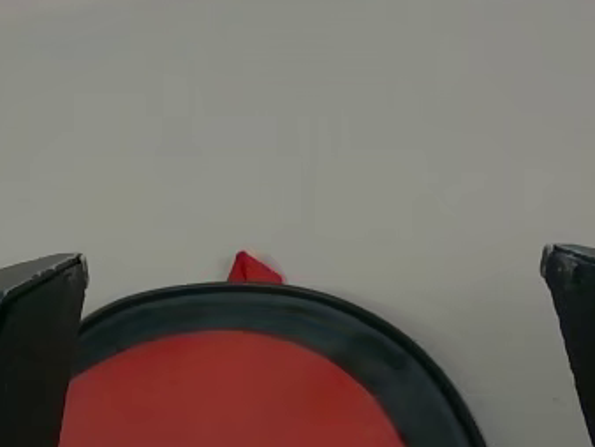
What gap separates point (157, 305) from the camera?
0.757 ft

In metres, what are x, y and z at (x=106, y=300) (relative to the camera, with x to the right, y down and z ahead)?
(-0.073, 0.029, 0.259)

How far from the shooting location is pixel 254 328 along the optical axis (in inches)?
8.78

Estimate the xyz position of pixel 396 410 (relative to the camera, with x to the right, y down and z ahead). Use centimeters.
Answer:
(2.8, 5.3, 20.0)

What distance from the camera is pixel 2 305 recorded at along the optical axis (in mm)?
72

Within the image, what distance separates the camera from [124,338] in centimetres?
22.6

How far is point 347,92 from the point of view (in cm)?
32.8

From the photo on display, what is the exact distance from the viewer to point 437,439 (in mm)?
192

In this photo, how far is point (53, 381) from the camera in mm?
86

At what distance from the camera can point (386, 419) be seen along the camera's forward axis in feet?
0.656

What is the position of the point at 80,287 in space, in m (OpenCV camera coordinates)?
(-0.032, 0.009, 0.099)

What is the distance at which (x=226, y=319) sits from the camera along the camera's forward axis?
22.6cm

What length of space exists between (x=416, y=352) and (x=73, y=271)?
13.2cm
